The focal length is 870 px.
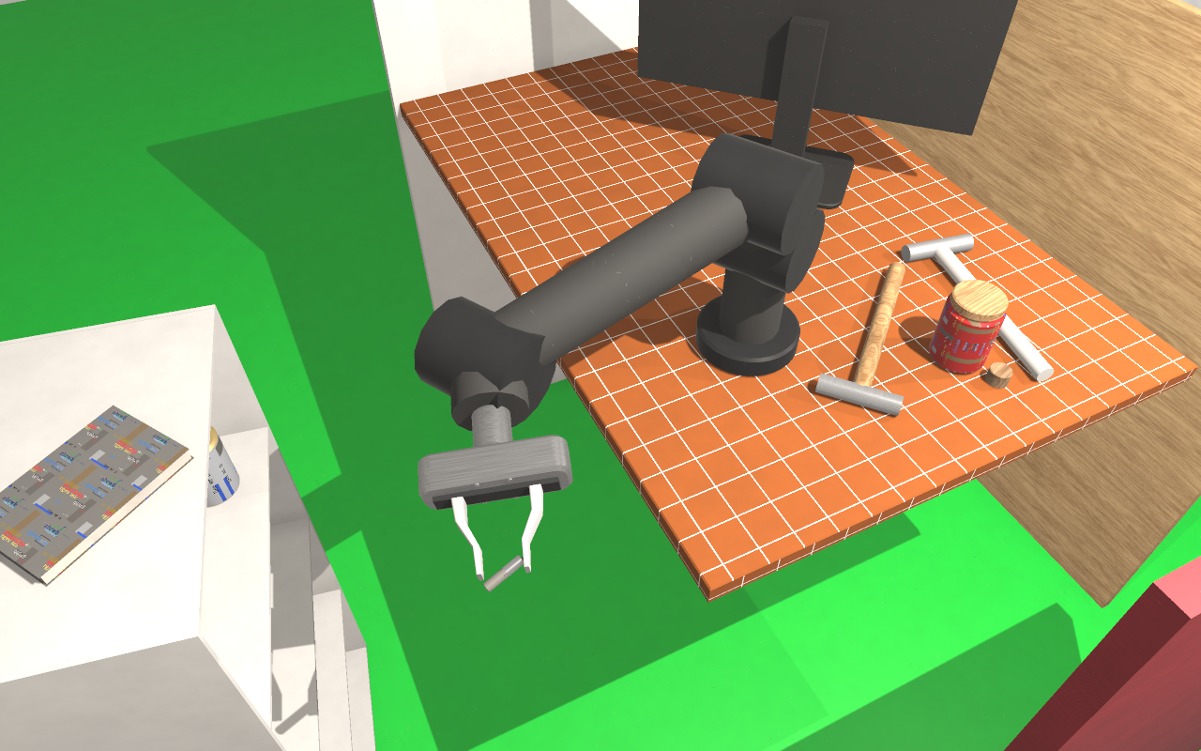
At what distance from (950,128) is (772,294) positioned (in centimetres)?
49.7

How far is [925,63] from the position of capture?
1316mm

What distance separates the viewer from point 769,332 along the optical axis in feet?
3.890

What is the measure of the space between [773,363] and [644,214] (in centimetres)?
40.6

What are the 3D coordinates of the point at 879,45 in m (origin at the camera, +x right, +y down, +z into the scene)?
(0.425, -0.502, 1.322)

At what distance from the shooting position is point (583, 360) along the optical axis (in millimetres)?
1223

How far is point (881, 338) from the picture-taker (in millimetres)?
1214

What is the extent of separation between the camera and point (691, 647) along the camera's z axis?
6.334ft

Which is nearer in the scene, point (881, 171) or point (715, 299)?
point (715, 299)

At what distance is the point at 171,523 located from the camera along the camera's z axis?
95.1cm

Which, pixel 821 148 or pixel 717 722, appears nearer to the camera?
pixel 821 148

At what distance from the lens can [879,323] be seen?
123.2 centimetres

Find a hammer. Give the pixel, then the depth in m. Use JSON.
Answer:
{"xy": [960, 273], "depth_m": 1.309}

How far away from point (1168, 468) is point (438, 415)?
171.3 centimetres

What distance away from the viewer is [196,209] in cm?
307.0

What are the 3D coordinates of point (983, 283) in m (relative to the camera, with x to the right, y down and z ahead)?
(0.511, -0.123, 1.157)

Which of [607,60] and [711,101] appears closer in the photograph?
[711,101]

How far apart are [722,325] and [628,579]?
3.318ft
